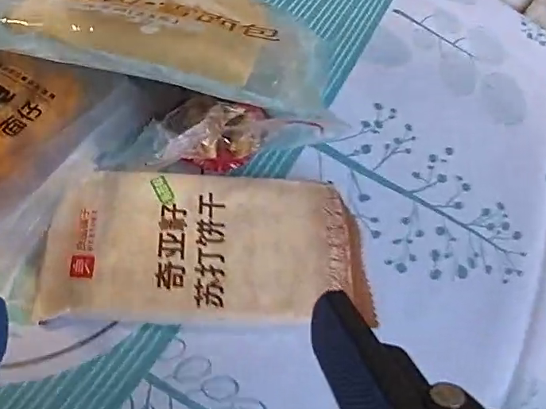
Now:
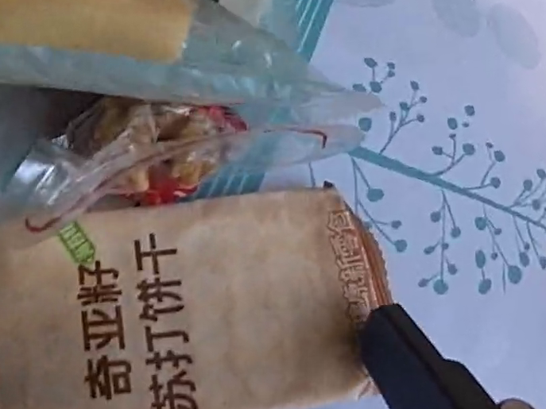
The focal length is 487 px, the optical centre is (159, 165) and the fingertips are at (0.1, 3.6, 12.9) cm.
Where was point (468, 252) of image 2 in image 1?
[426, 248]
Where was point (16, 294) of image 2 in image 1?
[118, 216]
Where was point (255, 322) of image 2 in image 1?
[267, 259]
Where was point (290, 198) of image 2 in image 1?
[302, 186]
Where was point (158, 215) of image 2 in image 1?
[216, 181]
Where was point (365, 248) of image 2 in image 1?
[348, 228]
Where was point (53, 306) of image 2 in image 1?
[142, 226]
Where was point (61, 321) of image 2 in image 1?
[145, 236]
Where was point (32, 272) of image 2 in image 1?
[130, 203]
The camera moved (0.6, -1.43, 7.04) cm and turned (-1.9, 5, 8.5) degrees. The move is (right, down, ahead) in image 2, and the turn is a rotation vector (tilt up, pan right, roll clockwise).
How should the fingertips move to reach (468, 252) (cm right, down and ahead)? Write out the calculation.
Same point in image 1: (426, 248)
Lens distortion: too large to triangulate
Depth by eye ≈ 13.3 cm
Right of the camera ≈ 10.0 cm
Down from the camera ≈ 2.8 cm
From the fingertips = (right, down, depth) − fingertips = (10.0, 2.8, 13.3) − (0.1, 3.6, 12.9) = (9.9, -0.8, 0.4) cm
Would the fingertips close on that exact spot? no
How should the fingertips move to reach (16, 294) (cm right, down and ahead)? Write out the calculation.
Same point in image 1: (118, 216)
Lens distortion: small
Without the rotation = (118, 216) rotated by (1.9, -5, -8.5) degrees = (82, 209)
Disparity in y = 209 − 294 = -85 px
Pixels from centre = 209 − 165 = 44 px
Depth = (focal length × move down − pixels from centre × move ahead) ÷ disparity = (487 × (-1.43) − 44 × 7.04) ÷ (-85) = (-696.41 − 309.76) ÷ (-85) = -1006.17 ÷ (-85) = 11.8 cm
Right of the camera ≈ -3.7 cm
Down from the camera ≈ 3.3 cm
From the fingertips = (right, down, depth) − fingertips = (-3.7, 3.3, 11.8) − (0.1, 3.6, 12.9) = (-3.8, -0.3, -1.1) cm
Would the fingertips close on that exact spot? maybe
